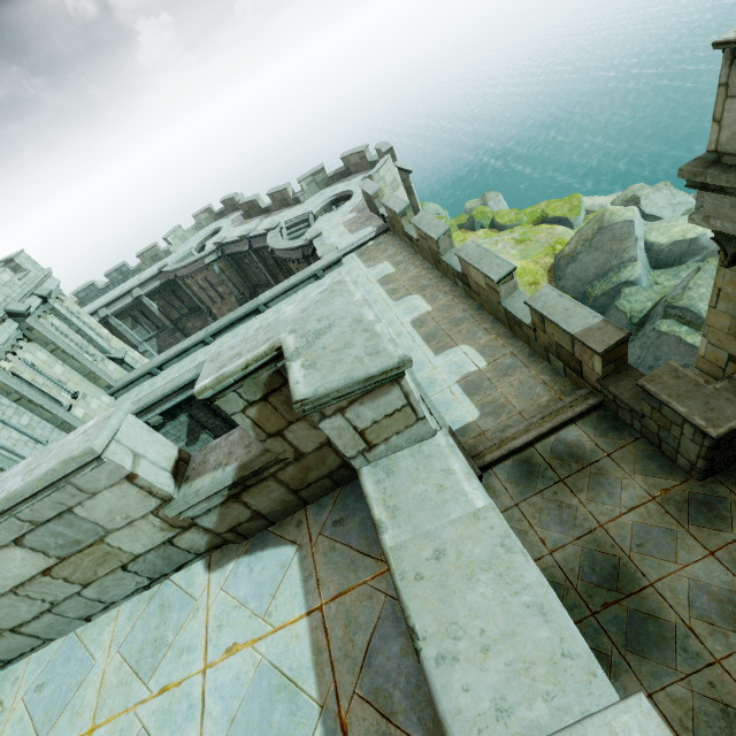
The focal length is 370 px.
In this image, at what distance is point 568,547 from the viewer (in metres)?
6.40

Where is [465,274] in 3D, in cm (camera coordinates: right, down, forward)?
(312, -300, 1180)

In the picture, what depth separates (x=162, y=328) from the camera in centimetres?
3578

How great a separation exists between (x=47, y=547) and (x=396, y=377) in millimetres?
3132

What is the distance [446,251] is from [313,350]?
12.0m

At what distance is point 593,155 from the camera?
2303 inches

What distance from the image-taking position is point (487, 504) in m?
2.07

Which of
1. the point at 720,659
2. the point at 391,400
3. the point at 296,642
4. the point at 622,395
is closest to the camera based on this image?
the point at 391,400

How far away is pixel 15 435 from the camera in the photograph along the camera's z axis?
13.6 m

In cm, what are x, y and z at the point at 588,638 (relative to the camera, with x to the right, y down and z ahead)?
(331, 407, 554)

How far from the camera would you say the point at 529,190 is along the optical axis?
60500mm

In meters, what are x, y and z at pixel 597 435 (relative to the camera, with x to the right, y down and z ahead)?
(4.66, 1.37, 7.48)

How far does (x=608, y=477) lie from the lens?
6.88 m

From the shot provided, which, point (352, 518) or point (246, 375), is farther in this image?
point (352, 518)

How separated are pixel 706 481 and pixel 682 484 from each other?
35cm

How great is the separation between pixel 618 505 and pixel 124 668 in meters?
7.33

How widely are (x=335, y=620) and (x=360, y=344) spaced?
206 centimetres

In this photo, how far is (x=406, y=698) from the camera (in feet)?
7.28

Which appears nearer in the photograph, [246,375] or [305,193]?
[246,375]

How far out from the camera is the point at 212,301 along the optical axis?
3356 cm

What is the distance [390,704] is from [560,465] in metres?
6.37

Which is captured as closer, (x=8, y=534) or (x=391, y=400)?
(x=391, y=400)

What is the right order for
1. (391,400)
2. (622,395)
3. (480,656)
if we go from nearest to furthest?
1. (480,656)
2. (391,400)
3. (622,395)
